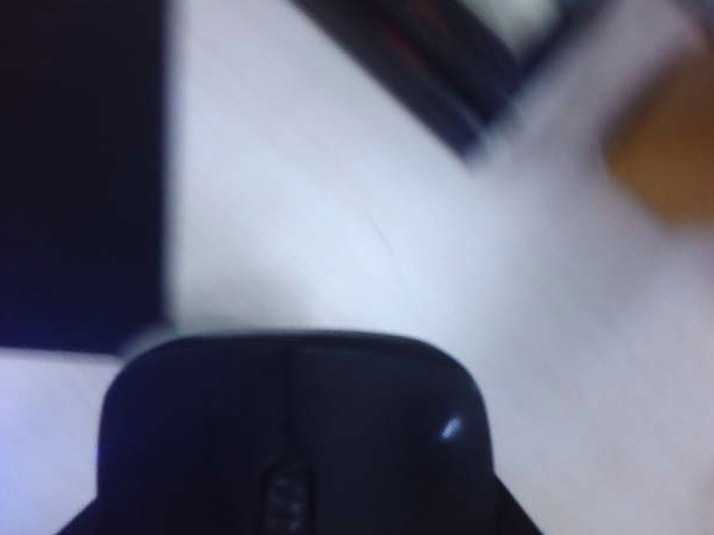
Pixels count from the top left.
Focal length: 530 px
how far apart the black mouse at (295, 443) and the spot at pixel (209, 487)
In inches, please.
0.5 in
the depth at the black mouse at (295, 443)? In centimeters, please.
7.3 cm
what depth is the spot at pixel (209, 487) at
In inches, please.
2.8 in
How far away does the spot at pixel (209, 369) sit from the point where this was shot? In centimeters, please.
7.7 cm
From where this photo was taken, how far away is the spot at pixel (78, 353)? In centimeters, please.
27.1 cm
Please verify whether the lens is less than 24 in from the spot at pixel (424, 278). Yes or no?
yes
